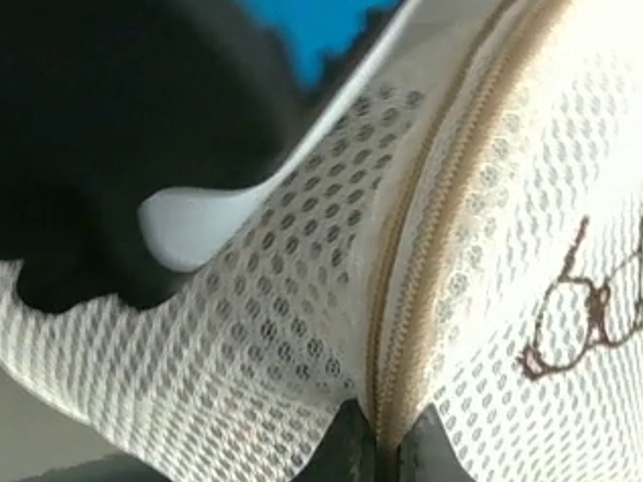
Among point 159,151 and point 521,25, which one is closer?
point 159,151

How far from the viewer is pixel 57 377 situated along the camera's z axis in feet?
0.596

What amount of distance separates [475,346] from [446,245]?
0.077ft

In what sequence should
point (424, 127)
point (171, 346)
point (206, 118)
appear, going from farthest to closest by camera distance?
point (171, 346)
point (424, 127)
point (206, 118)

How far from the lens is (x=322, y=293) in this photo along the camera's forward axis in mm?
138

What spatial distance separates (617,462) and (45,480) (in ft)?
0.638

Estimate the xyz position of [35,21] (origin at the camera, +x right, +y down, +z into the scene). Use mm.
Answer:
(-26, -20, 76)

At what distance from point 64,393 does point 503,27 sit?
0.123m

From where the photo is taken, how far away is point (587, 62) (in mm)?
148

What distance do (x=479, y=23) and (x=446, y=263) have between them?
4.5 cm

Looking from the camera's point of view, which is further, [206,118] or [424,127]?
[424,127]

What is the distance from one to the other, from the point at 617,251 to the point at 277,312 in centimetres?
8.3

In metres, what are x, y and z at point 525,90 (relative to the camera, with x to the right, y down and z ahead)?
(0.035, -0.026, 0.136)

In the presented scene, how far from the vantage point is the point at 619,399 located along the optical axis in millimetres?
191

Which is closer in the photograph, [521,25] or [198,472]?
[521,25]

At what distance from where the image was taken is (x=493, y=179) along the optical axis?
133 mm

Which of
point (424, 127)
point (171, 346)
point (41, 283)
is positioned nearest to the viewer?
point (41, 283)

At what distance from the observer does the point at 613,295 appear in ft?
0.591

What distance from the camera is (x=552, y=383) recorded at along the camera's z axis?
16.7cm

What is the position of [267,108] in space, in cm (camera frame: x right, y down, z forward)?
(-0.6, -1.5, 9.3)

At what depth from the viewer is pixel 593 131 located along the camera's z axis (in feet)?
0.504

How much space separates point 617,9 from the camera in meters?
0.151

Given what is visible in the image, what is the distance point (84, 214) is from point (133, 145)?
0.017 m
